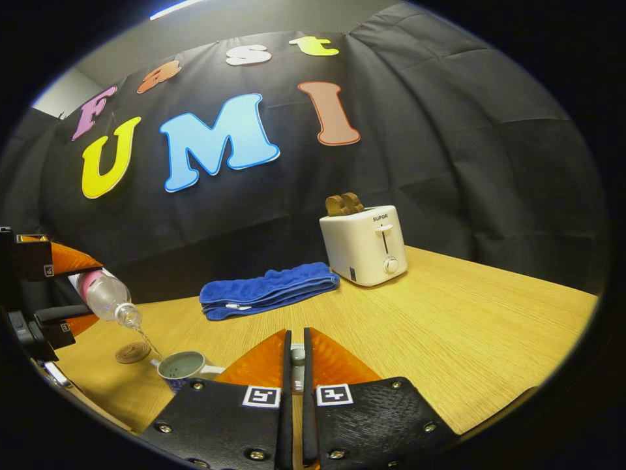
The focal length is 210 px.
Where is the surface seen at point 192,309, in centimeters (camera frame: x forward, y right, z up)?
(45.9, -31.9, -22.6)

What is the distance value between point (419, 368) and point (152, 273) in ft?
2.436

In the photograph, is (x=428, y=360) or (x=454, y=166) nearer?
(x=428, y=360)

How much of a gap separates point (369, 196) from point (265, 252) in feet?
1.298

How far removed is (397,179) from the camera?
0.672 m

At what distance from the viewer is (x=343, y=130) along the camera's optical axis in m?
0.648

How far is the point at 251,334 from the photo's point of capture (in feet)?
0.990

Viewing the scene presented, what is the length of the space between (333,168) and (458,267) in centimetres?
49.0

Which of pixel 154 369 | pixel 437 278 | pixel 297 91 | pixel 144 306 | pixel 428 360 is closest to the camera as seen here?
pixel 428 360

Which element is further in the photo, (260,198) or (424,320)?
(260,198)

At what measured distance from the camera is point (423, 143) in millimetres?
602

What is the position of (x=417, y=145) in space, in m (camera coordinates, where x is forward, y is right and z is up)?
(0.614, 0.377, 0.361)

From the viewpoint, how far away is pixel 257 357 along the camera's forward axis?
8.5cm

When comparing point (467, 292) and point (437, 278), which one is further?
point (437, 278)

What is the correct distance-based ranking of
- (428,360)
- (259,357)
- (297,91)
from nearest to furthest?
(259,357) < (428,360) < (297,91)

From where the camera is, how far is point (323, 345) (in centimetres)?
10.0

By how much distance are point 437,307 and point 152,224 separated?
2.490ft

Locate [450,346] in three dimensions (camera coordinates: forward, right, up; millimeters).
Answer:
(162, 157, -136)

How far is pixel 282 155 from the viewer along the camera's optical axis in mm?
598

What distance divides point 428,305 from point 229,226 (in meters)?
0.546

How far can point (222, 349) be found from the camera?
25.7 cm

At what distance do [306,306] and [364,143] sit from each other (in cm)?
62.8

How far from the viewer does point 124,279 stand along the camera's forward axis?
49.5cm
